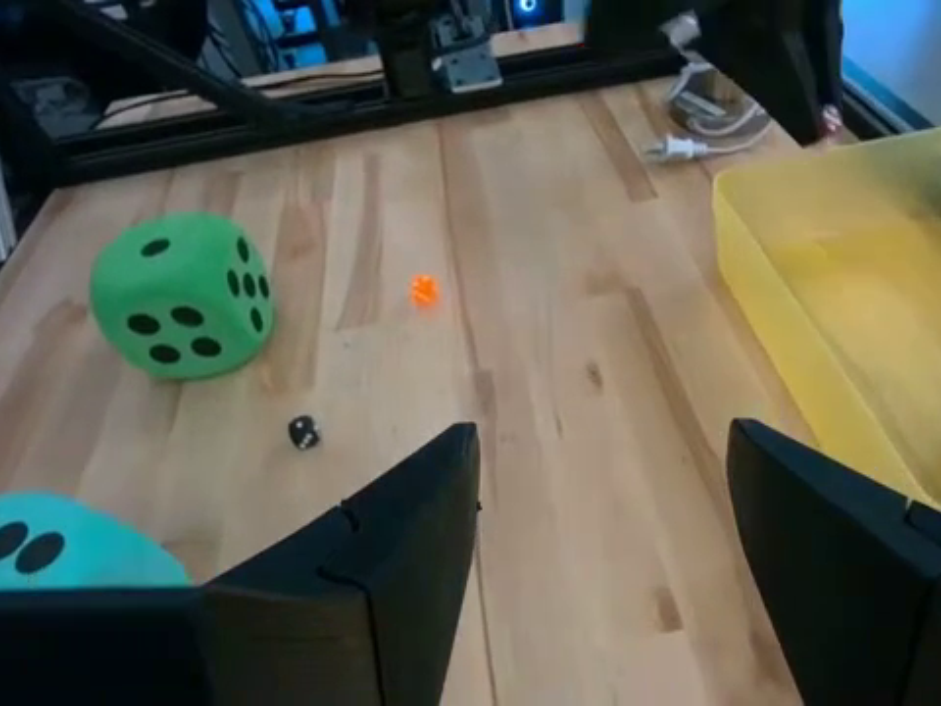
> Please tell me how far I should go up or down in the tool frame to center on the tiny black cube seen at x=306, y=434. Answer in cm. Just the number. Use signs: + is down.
11.7
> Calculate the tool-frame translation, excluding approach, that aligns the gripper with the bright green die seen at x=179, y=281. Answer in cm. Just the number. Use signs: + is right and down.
-22.8, 3.5
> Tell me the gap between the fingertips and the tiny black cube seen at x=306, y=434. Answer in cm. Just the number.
29.9
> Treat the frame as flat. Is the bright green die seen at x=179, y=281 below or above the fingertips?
above
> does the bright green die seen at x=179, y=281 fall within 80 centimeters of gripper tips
yep
